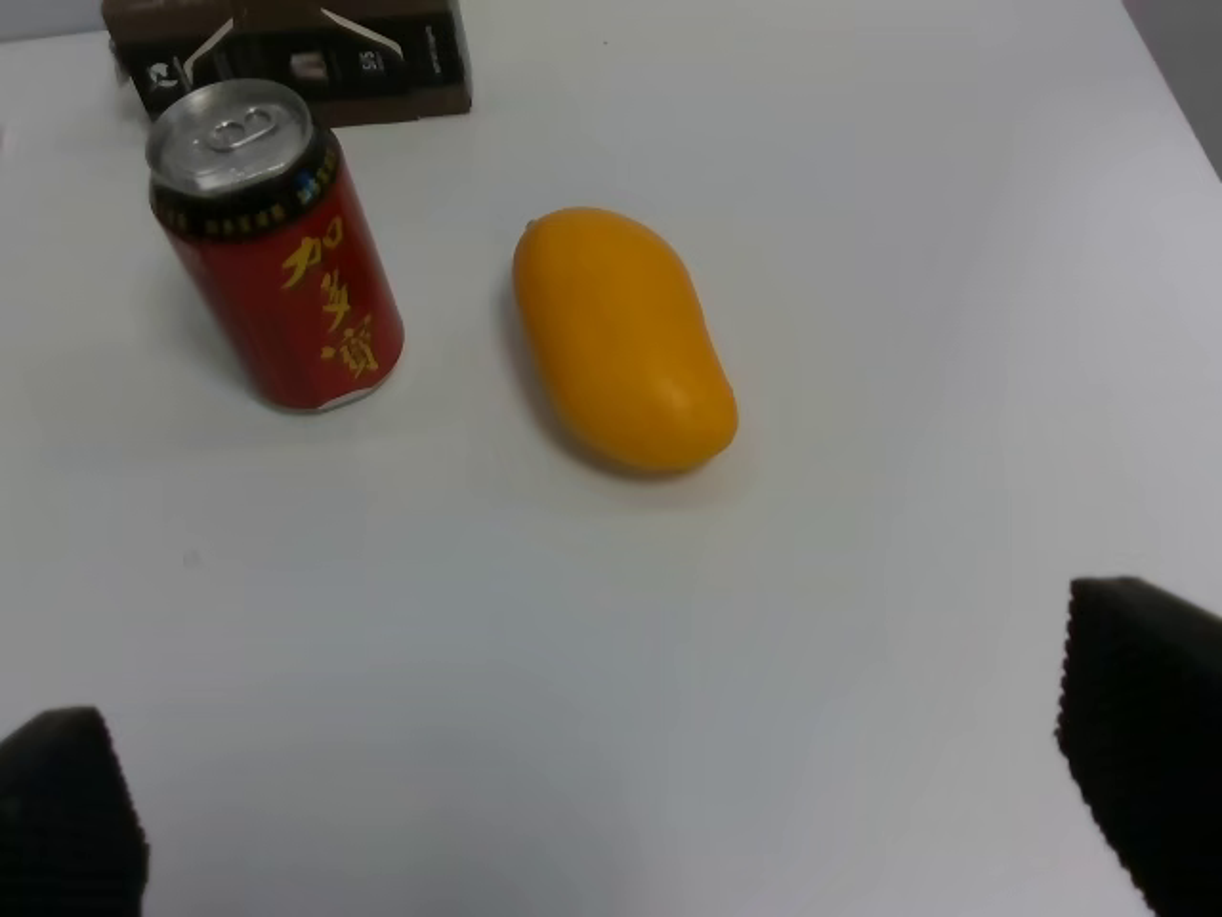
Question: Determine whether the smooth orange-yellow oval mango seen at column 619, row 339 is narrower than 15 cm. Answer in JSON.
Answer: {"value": true}

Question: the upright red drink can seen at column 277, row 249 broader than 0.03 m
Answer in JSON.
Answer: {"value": true}

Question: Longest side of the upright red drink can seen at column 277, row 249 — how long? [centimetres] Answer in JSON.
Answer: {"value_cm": 12.0}

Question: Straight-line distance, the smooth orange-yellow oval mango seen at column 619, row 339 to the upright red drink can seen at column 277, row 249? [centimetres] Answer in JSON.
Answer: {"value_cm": 11.6}

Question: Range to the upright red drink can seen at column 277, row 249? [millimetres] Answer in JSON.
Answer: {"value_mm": 382}

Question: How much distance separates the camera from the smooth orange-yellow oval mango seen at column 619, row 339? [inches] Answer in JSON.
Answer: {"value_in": 15.8}

